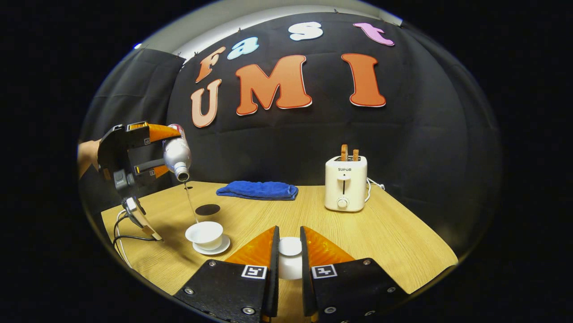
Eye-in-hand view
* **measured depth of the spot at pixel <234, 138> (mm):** 695
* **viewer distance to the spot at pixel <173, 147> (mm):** 218
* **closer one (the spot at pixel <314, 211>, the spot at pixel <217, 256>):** spot at pixel <217, 256>
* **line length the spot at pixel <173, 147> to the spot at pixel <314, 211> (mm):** 428
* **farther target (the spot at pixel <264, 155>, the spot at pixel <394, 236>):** spot at pixel <264, 155>
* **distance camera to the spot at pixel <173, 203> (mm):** 460
